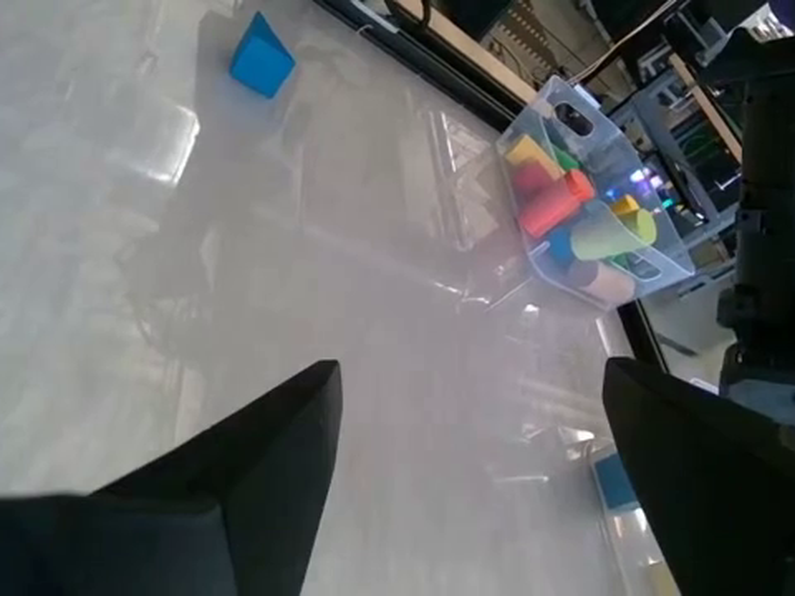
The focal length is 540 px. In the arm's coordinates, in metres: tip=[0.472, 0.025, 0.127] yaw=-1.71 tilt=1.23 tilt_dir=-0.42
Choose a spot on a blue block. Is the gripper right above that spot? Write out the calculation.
Blue block: pixel (264, 63)
Where the gripper would land: (217, 557)
Gap right in the picture ≈ -0.058 m (measured parallel to the ground, though from here the point appears right of the landing spot)
Gap up in the picture ≈ 0.253 m
Picture right, in the arm's axes = (cos(yaw), sin(yaw)) = (cos(-1.71), sin(-1.71)) = (-0.139, -0.990)
Picture up, in the arm's axes = (-sin(yaw), cos(yaw)) = (0.990, -0.139)
Move = gap right * picture right + gap up * picture up = -0.058 * (-0.139, -0.990) + 0.253 * (0.990, -0.139) = (0.259, 0.022) m
New position = tip + move = (0.472, 0.025) + (0.259, 0.022) = (0.731, 0.047) m
Distance to move = sqrt(0.259^2 + 0.022^2) = 0.260 m
Lined up (within 0.02 m)? 0.260 >= 0.02, so no
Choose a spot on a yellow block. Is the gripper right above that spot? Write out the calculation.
Yellow block: pixel (525, 151)
Where the gripper would land: (217, 557)
Gap right in the picture ≈ 0.172 m
Gap up in the picture ≈ 0.381 m
Picture right, in the arm's axes = (cos(yaw), sin(yaw)) = (cos(-1.71), sin(-1.71)) = (-0.139, -0.990)
Picture up, in the arm's axes = (-sin(yaw), cos(yaw)) = (0.990, -0.139)
Move = gap right * picture right + gap up * picture up = 0.172 * (-0.139, -0.990) + 0.381 * (0.990, -0.139) = (0.353, -0.223) m
New position = tip + move = (0.472, 0.025) + (0.353, -0.223) = (0.825, -0.198) m
Distance to move = sqrt(0.353^2 + (-0.223)^2) = 0.418 m
Lined up (within 0.02 m)? 0.418 >= 0.02, so no
